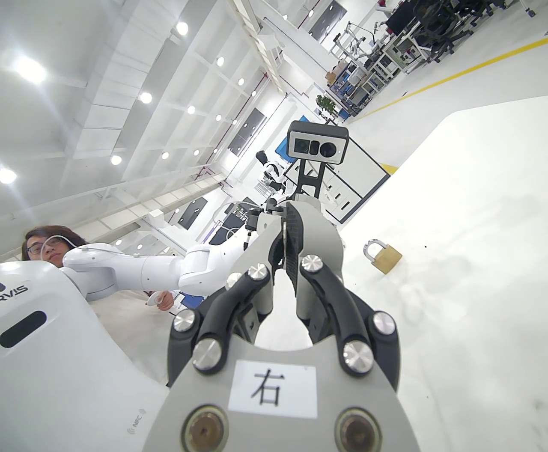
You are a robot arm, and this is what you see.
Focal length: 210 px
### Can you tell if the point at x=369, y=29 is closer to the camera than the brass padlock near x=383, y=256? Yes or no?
no

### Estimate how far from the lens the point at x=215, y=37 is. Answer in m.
3.800 m

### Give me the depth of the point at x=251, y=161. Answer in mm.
6223 mm

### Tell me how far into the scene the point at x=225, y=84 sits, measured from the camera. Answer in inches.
198.2 in

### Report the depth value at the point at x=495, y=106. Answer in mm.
347 mm

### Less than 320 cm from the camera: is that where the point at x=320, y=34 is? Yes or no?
no

